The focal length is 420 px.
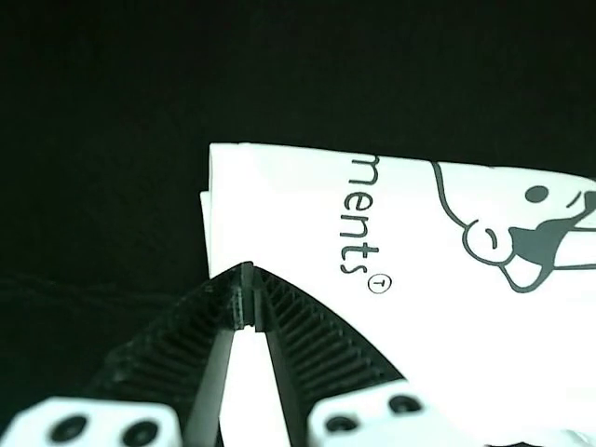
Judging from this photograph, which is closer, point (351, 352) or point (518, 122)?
point (351, 352)

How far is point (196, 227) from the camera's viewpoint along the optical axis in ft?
0.643

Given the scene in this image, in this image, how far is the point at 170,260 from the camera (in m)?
0.197

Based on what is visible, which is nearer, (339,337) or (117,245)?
(339,337)

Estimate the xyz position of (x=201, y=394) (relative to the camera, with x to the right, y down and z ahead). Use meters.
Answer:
(-0.017, 0.036, 0.086)

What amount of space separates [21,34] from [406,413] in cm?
20.4

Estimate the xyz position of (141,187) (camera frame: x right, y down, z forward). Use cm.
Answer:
(-6.6, -1.4, 19.2)

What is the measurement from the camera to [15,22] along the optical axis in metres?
0.180

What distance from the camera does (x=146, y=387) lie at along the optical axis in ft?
0.272

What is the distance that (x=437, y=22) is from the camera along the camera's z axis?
0.179 metres

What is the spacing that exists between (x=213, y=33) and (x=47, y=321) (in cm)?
15.5

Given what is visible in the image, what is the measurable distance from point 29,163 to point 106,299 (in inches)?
2.78

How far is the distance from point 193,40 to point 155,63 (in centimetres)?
1.9

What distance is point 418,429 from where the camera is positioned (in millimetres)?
75

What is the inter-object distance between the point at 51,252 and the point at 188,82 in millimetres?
101

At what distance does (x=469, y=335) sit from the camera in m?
0.187

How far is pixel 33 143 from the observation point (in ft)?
0.620

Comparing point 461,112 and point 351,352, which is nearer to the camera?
point 351,352

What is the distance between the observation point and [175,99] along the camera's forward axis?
18.5 centimetres

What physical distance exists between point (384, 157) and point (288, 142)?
0.139 ft

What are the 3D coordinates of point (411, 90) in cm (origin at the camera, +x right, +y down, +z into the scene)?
(5.3, -5.4, 18.2)
